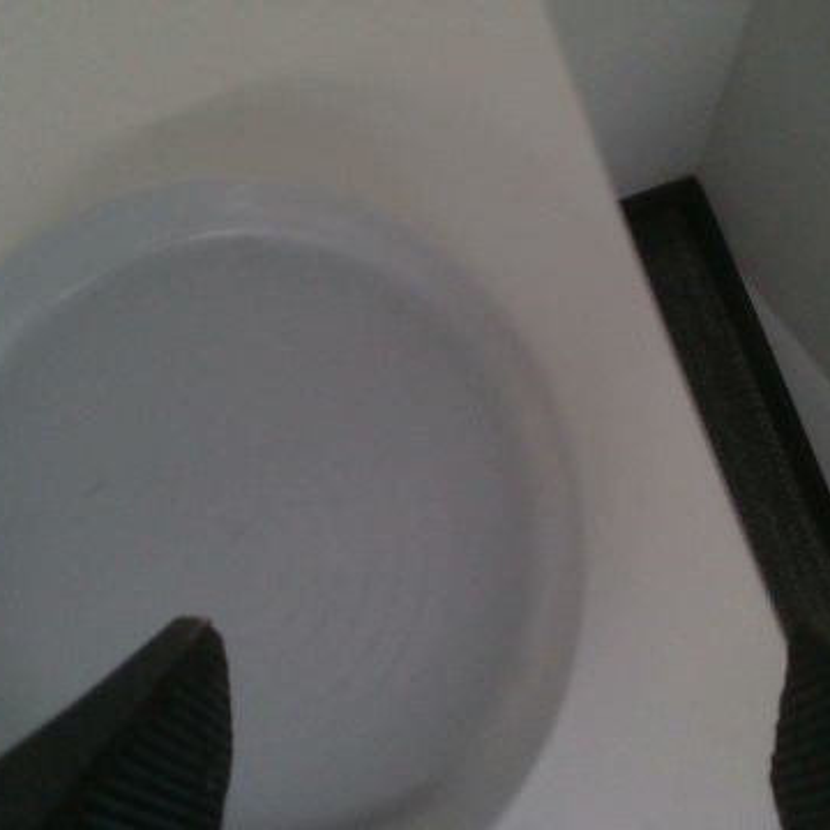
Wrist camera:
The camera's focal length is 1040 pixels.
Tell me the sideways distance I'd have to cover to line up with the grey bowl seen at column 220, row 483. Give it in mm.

Left by 68 millimetres

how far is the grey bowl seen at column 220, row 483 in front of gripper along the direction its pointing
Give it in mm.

Roughly 153 millimetres

